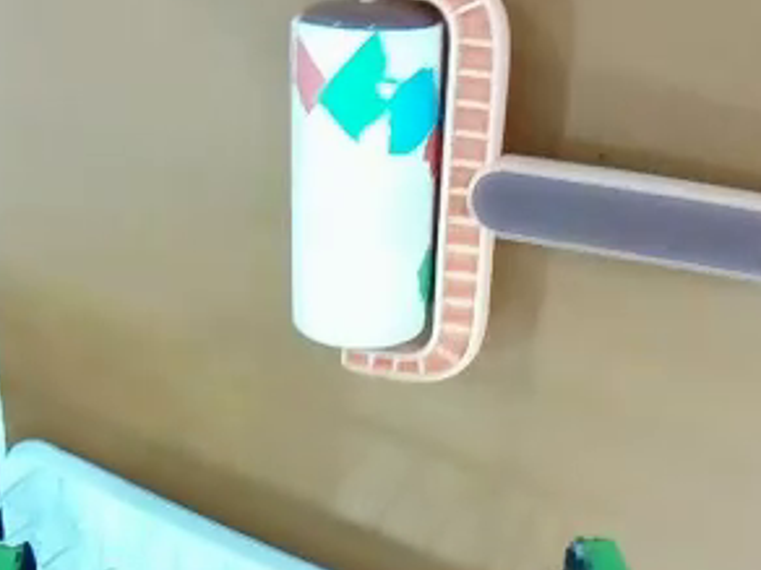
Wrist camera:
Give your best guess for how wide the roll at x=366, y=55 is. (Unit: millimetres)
Roughly 44 mm.

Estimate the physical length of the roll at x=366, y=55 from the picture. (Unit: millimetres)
Roughly 109 mm.

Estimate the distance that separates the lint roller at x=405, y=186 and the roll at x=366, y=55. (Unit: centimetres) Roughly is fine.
Roughly 4 cm.

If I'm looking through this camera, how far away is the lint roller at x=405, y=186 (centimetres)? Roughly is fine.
Roughly 28 cm.

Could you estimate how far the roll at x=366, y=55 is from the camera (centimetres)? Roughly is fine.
Roughly 26 cm.

